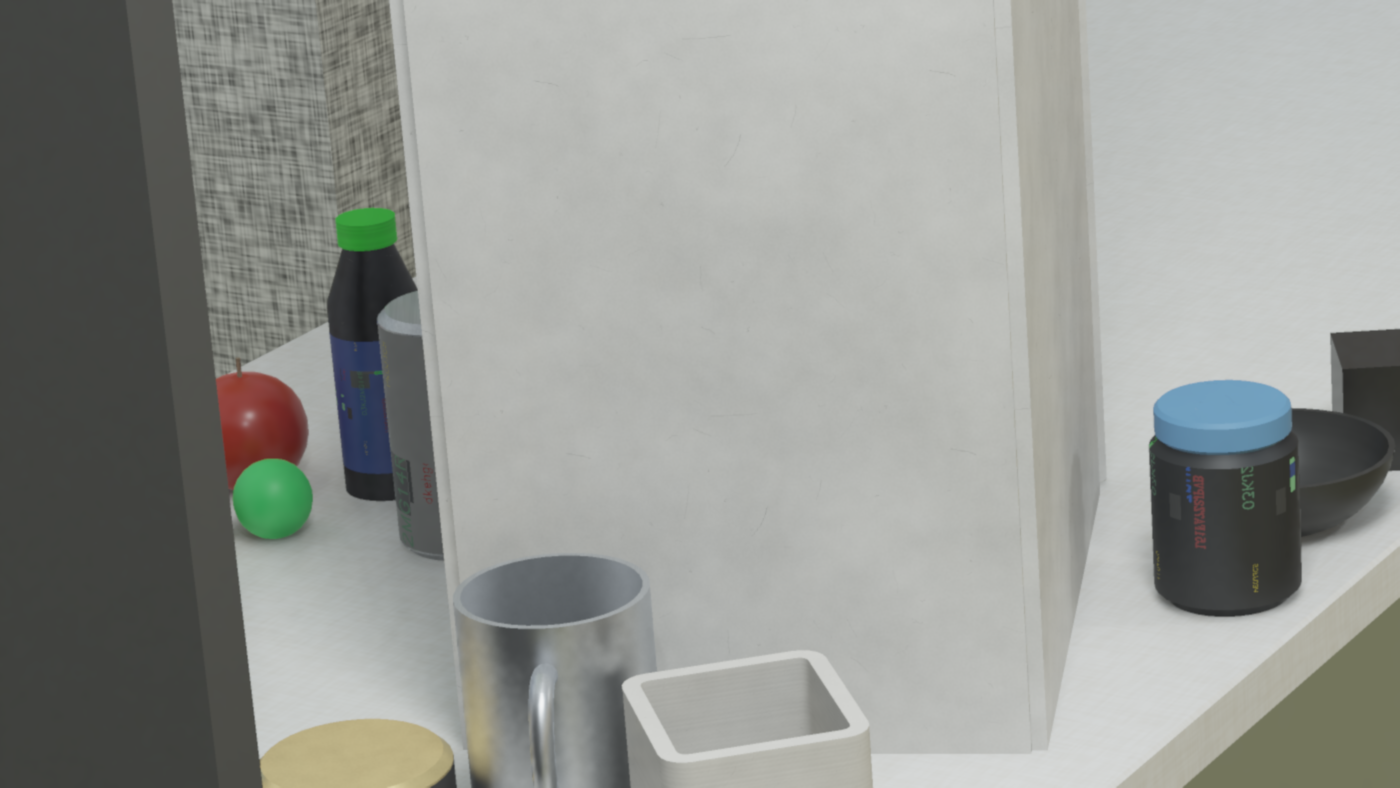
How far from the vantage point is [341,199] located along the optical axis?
3681 millimetres

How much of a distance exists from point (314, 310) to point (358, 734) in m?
1.86

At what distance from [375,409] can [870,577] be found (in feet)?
1.39

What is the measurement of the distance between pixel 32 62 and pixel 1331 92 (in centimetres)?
165.7

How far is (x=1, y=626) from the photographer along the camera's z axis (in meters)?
1.35

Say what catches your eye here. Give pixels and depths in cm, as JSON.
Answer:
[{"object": "jar", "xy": [1225, 498], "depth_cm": 200.1}]

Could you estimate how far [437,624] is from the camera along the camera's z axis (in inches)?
82.17

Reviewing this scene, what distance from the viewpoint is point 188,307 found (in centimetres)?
128.3

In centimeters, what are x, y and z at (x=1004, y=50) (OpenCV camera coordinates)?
(12.4, -13.9, 180.0)

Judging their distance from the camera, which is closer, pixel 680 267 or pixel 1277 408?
pixel 680 267

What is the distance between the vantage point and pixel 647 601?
1.82 meters

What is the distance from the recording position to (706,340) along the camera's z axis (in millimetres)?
1860

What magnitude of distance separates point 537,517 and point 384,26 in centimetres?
184.8

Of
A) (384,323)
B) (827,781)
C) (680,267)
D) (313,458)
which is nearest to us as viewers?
(827,781)

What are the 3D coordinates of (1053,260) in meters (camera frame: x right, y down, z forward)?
(0.156, -0.059, 1.960)

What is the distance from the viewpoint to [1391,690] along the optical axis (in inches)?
131.96

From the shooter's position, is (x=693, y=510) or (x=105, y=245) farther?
(x=693, y=510)

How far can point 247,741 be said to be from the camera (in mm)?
1332
